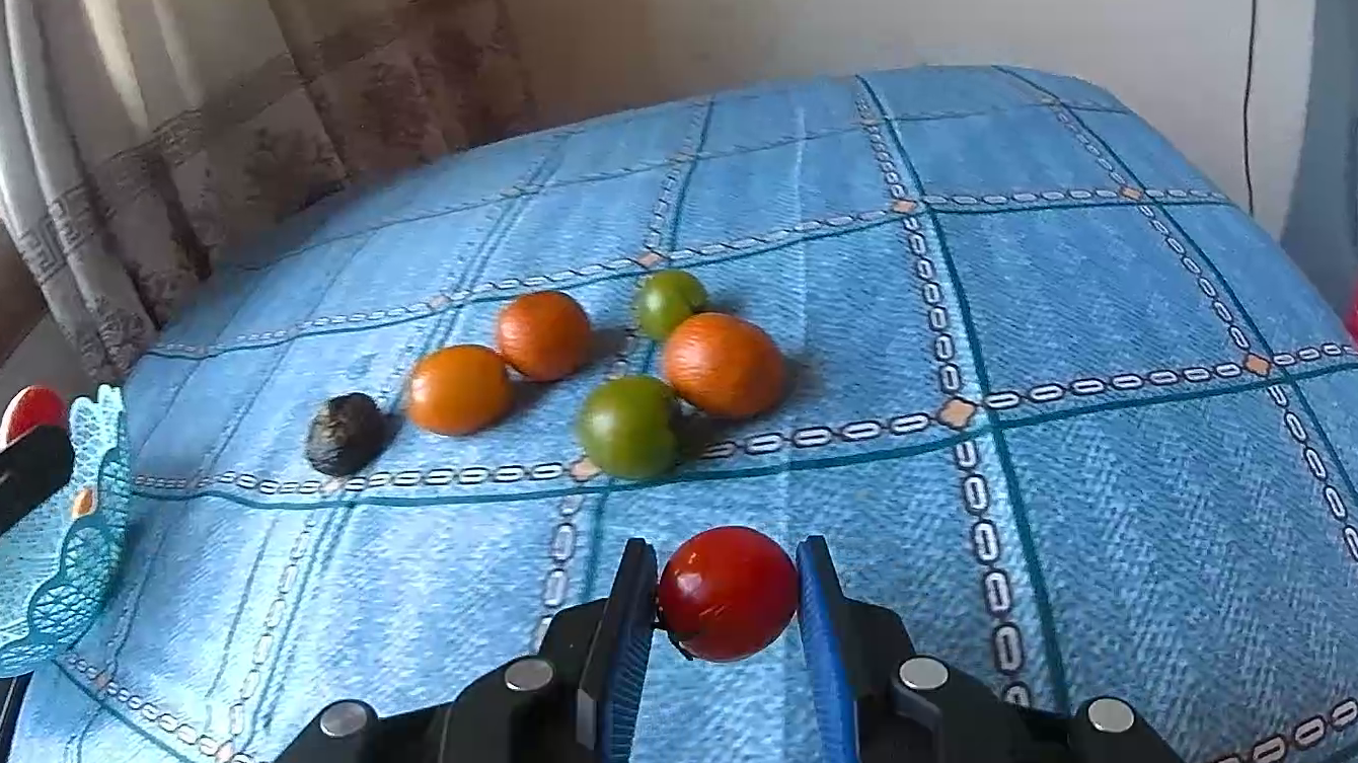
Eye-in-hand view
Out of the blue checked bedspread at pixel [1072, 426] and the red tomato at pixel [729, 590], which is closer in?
The red tomato
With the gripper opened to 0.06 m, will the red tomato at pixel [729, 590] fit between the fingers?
Yep
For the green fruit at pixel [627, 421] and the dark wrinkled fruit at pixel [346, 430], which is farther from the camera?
The dark wrinkled fruit
